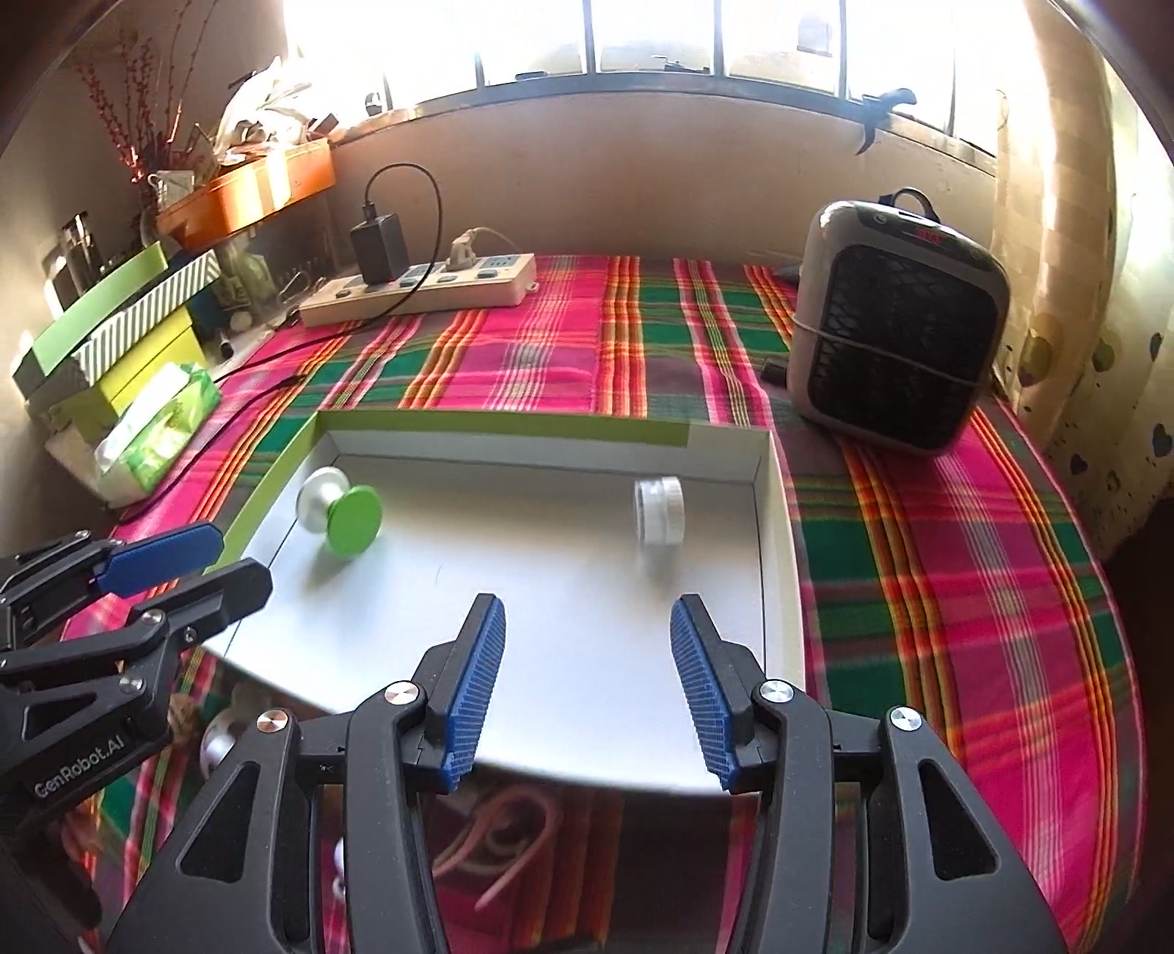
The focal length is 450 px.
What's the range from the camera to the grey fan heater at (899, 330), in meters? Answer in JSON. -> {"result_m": 0.170}
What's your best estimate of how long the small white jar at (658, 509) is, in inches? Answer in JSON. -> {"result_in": 1.1}
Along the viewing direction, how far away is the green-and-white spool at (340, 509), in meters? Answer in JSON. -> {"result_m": 0.177}
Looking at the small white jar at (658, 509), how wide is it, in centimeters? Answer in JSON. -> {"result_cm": 1.9}
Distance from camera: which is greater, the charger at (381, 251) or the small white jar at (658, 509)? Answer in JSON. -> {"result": "charger"}
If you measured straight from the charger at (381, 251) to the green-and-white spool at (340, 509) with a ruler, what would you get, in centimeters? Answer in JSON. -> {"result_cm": 31.2}
